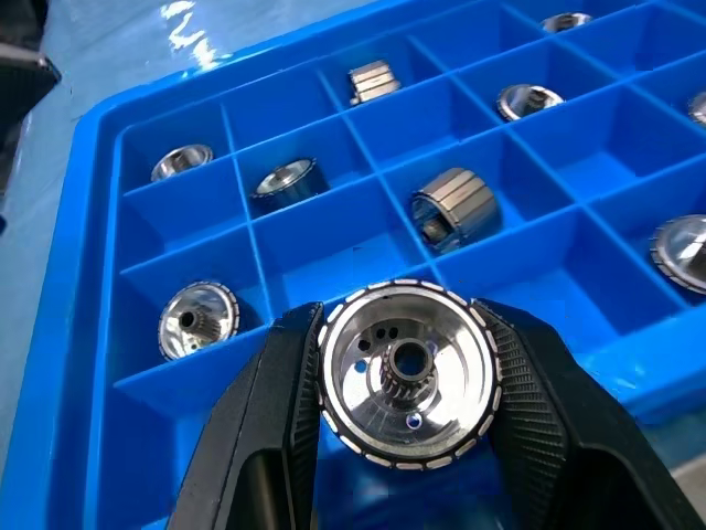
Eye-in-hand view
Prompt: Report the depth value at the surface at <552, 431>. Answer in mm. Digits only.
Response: 64

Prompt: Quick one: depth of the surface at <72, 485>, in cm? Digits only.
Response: 10.0

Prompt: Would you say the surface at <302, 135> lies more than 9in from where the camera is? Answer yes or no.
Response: no

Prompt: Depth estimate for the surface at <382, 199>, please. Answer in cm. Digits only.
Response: 16.9

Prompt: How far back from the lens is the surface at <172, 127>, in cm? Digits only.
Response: 20.8

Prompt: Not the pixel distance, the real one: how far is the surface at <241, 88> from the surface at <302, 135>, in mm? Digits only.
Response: 47

